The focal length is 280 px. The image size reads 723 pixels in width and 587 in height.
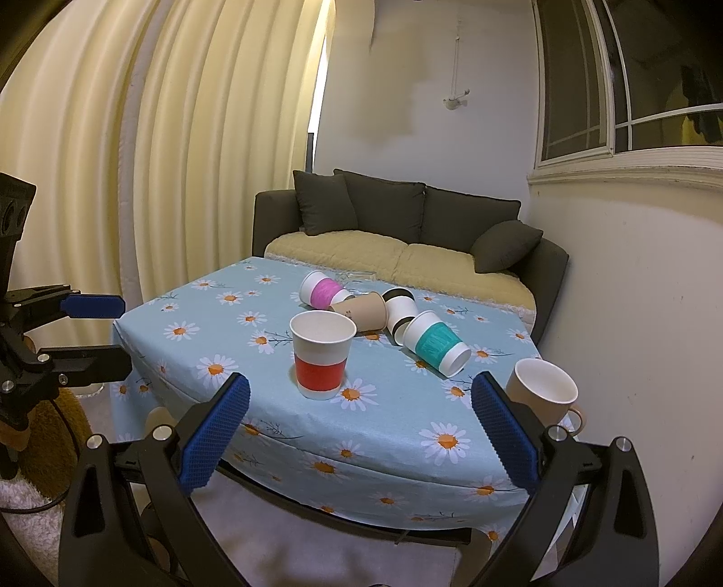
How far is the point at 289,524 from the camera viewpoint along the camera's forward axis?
458 millimetres

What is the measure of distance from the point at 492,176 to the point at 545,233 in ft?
1.706

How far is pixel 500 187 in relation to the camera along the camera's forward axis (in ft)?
4.575

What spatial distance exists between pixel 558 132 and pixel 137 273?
1922 mm

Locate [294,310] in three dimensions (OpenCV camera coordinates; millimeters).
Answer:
(-124, 22, 529)

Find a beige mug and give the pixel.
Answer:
(545, 394)

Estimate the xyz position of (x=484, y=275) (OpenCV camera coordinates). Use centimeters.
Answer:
(50.3, -9.6, 102.6)

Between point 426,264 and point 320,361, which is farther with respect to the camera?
point 426,264

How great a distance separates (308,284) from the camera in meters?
0.516

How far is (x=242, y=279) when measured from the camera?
0.640 m

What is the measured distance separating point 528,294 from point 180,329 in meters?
1.116

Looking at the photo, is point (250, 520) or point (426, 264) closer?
point (250, 520)

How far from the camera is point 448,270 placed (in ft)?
3.443

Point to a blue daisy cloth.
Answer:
(252,416)

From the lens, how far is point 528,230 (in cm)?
97.1

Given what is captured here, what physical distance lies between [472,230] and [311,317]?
4.142ft

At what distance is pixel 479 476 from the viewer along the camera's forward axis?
0.801ft

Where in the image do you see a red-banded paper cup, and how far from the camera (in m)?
(322, 354), 0.284 m

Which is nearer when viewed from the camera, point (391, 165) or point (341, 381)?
point (341, 381)

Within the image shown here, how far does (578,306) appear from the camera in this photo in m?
0.729
